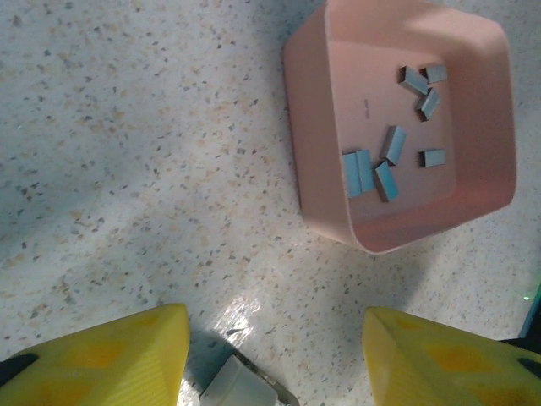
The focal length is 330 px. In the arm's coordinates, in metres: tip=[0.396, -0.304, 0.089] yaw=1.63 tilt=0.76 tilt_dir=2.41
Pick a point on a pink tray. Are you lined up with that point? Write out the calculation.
Pink tray: pixel (314, 182)
Going straight down, the gripper lands at: (187, 279)
Error right in the picture: about 0.059 m
Error up in the picture: about 0.048 m
Picture right, in the arm's axes = (cos(yaw), sin(yaw)) = (cos(1.63), sin(1.63)) = (-0.059, 0.998)
Picture up, in the arm's axes = (-sin(yaw), cos(yaw)) = (-0.998, -0.059)
Move = error right * picture right + error up * picture up = 0.059 * (-0.059, 0.998) + 0.048 * (-0.998, -0.059) = (-0.051, 0.056) m
New position = tip + move = (0.396, -0.304) + (-0.051, 0.056) = (0.345, -0.248) m
Distance to move = sqrt((-0.051)^2 + 0.056^2) = 0.076 m
Lined up (within 0.02 m)? 0.076 >= 0.02, so no
